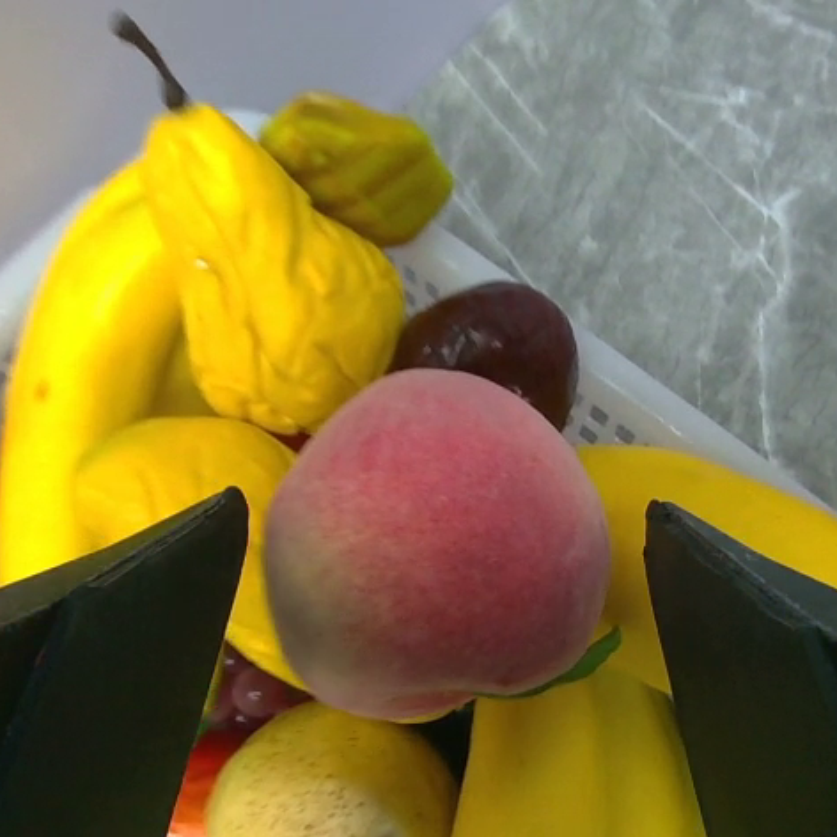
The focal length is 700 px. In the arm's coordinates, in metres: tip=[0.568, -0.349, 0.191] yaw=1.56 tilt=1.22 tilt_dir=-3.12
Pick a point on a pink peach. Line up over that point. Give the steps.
Pink peach: at (438, 541)
Spot straight below the gripper: (443, 512)
Offset right in the picture ≈ 0.003 m
Offset up in the picture ≈ -0.011 m
Picture right, in the arm's axes = (cos(yaw), sin(yaw)) = (cos(1.56), sin(1.56)) = (0.011, 1.000)
Picture up, in the arm's axes = (-sin(yaw), cos(yaw)) = (-1.000, 0.011)
Move = offset right × picture right + offset up × picture up = 0.003 × (0.011, 1.000) + (-0.011) × (-1.000, 0.011) = (0.011, 0.003) m
New position = tip + move = (0.568, -0.349) + (0.011, 0.003) = (0.579, -0.346) m
Distance to move = √(0.011² + 0.003²) = 0.011 m
Lined up to begin with (within 0.02 m)? 0.011 < 0.02, so yes
